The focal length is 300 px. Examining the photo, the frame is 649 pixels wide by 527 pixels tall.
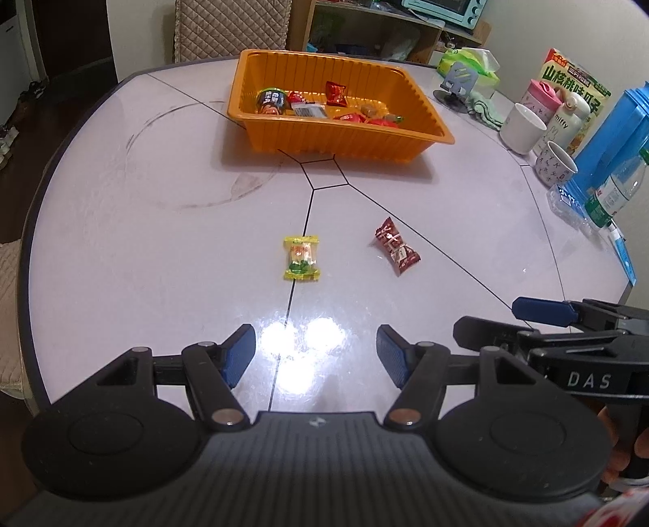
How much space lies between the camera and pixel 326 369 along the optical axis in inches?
9.32

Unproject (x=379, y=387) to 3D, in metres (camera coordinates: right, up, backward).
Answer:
(0.053, -0.111, -0.235)

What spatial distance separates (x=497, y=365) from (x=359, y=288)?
201mm

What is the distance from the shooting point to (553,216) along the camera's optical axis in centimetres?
42.3

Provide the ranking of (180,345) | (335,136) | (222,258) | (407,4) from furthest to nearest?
1. (407,4)
2. (335,136)
3. (222,258)
4. (180,345)

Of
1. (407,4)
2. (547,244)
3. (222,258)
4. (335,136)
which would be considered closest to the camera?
(222,258)

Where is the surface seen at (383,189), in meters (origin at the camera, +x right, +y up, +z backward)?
(0.081, 0.082, -0.357)

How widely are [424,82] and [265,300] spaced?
625mm

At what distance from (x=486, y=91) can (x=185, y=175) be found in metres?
0.709

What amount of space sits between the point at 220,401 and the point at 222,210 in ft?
0.849

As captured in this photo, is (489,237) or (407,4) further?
(407,4)

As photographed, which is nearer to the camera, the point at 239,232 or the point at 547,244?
the point at 239,232

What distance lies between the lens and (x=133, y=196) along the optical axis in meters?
0.288

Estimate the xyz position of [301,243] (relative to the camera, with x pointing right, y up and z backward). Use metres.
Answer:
(-0.015, 0.012, -0.281)

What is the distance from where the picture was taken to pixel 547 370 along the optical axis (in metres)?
0.098

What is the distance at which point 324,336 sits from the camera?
25.1 centimetres

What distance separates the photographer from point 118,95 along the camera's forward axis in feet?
1.261

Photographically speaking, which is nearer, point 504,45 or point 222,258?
point 222,258

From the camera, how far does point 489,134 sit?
51.5 cm

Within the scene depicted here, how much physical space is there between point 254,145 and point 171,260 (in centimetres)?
17.2

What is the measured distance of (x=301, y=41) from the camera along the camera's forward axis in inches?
34.95

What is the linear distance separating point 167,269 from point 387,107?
42.3 cm

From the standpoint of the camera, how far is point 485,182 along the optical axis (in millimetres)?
418
